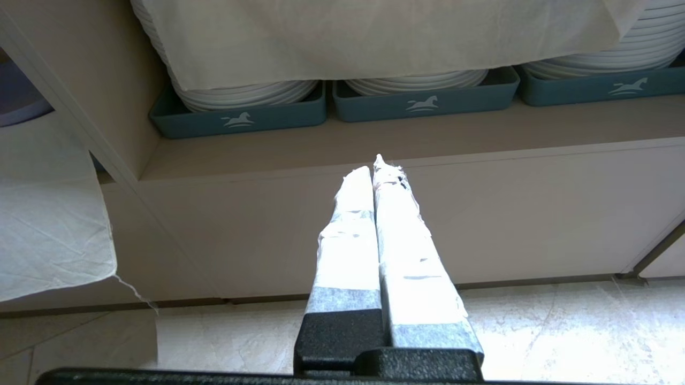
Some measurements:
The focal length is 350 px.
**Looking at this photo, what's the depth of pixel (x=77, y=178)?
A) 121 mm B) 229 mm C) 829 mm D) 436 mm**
D

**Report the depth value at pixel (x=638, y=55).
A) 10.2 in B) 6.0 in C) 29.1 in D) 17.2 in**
D

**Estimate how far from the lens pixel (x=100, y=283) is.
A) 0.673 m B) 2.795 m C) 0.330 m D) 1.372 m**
A

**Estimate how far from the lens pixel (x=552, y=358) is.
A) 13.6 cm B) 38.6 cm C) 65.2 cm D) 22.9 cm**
C

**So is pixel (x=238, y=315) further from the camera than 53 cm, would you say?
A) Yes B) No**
A

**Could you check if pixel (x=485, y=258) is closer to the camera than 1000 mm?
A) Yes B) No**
A

